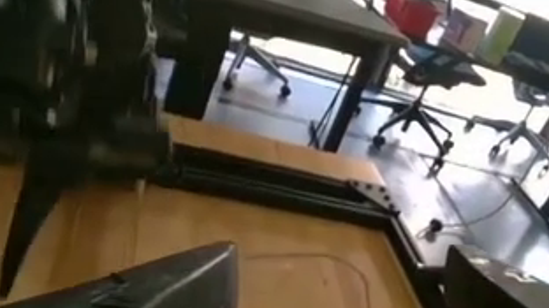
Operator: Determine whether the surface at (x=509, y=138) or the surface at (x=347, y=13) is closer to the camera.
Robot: The surface at (x=347, y=13).
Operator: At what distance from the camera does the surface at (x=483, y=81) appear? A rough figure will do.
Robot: Roughly 298 cm.
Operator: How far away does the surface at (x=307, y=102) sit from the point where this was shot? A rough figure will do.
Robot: Roughly 316 cm.
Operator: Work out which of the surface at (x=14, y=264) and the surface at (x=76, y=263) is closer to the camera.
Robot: The surface at (x=14, y=264).
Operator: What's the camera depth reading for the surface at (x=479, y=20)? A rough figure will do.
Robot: Roughly 223 cm.
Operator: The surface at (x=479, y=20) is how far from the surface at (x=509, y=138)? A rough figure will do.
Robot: Roughly 167 cm.
